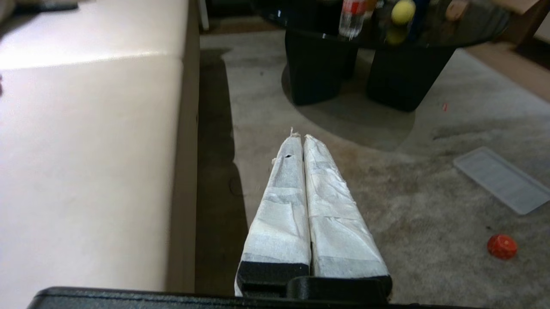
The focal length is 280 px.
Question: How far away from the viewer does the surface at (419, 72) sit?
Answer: 1139 mm.

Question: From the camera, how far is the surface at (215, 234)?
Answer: 840 mm.

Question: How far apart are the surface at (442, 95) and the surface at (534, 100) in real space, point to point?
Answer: 456 mm.

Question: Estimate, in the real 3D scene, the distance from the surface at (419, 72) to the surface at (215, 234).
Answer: 1018 mm.

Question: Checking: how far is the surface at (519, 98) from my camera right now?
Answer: 1399 mm.

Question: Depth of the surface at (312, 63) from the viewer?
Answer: 1139 mm.

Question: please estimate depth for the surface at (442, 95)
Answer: 1405 mm.

